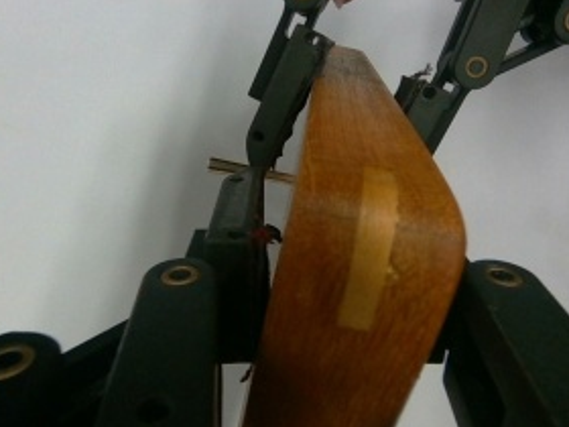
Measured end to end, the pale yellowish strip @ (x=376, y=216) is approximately 23 millimeters.
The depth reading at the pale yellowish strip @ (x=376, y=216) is 60 millimeters.
